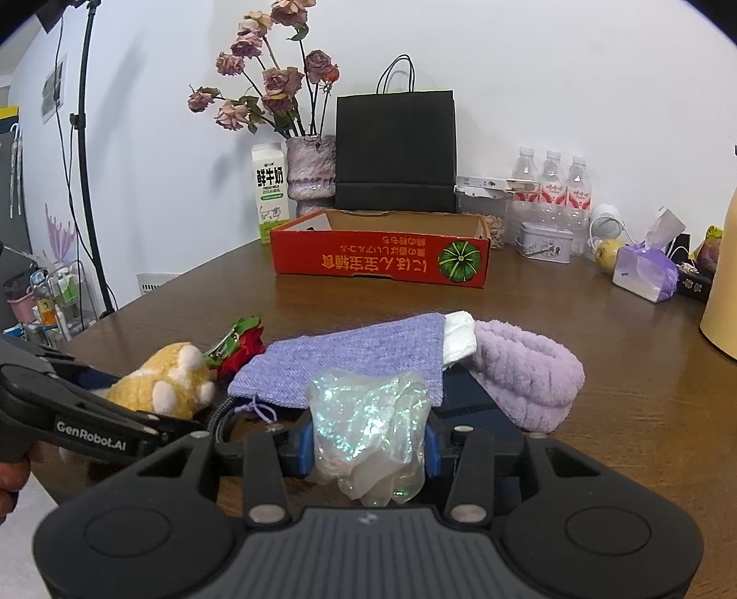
Input: What depth would a depth sensor at the camera report for the spot at pixel [634, 233]? Report lengths in millimeters.
Output: 609 mm
Input: the depth at the open red cardboard tray at [382, 262]? Report lengths in millimeters.
Output: 478 mm
Input: how far away is the spot at pixel [422, 125] from the camera in this shot
Report lengths in millimeters.
Output: 577 mm
Input: closer to camera: the spot at pixel [137, 158] or the spot at pixel [231, 110]?
Output: The spot at pixel [231, 110]
Input: Find the depth of the spot at pixel [390, 458]. Report lengths in millimeters.
Output: 107 mm
